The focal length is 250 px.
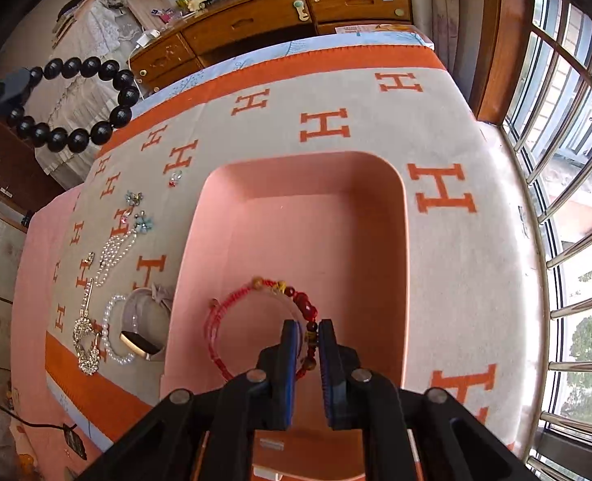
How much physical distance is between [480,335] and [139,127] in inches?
21.79

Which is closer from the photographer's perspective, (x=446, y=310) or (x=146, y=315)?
(x=446, y=310)

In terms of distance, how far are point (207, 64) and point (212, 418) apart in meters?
1.193

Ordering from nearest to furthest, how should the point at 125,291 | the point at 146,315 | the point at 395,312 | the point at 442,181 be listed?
1. the point at 395,312
2. the point at 442,181
3. the point at 146,315
4. the point at 125,291

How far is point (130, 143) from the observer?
0.353 meters

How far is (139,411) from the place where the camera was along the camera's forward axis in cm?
15.9

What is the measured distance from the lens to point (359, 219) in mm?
165

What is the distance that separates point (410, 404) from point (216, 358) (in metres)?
0.127

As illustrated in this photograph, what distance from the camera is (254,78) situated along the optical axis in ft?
0.979

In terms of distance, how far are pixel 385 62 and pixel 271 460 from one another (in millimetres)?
392

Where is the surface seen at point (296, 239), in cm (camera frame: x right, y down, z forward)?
(0.0, -0.1, 17.4)

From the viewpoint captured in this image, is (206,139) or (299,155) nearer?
(299,155)

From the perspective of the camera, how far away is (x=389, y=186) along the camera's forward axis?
13.7cm

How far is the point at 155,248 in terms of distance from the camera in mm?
221

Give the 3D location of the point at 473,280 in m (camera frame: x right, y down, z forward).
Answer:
(0.114, 0.023, 0.129)

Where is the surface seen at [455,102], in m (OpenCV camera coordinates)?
(0.161, -0.148, 0.189)

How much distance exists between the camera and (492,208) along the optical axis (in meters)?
0.142

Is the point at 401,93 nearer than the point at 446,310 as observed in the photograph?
No

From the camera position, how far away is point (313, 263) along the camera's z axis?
16.4cm

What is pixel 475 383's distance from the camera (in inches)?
4.08

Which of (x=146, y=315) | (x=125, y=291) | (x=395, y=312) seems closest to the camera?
(x=395, y=312)

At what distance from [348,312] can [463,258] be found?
0.279 ft

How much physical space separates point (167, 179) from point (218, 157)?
0.236 feet
